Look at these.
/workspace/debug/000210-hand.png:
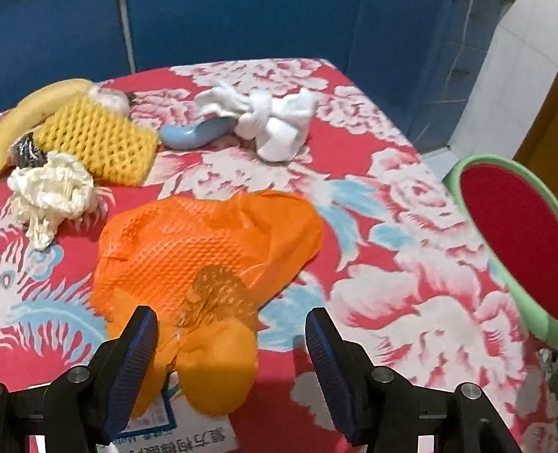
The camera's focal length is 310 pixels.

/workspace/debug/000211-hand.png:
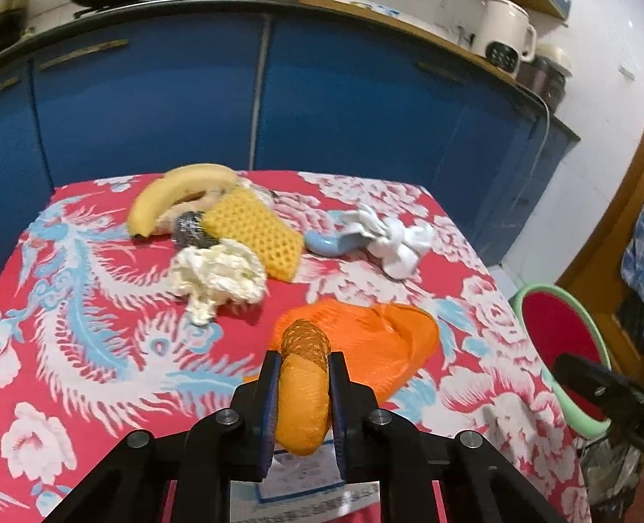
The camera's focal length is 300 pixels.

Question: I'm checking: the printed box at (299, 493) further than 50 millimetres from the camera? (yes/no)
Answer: yes

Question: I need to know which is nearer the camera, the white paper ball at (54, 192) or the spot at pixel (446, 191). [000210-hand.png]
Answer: The white paper ball at (54, 192) and the spot at pixel (446, 191) differ in depth, and the closer of them is the white paper ball at (54, 192).

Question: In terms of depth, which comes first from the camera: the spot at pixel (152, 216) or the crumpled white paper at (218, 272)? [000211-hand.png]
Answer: Between the spot at pixel (152, 216) and the crumpled white paper at (218, 272), the one closer to the camera is the crumpled white paper at (218, 272).

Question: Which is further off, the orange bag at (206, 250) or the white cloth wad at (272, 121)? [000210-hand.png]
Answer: Measured from the camera, the farther of the orange bag at (206, 250) and the white cloth wad at (272, 121) is the white cloth wad.

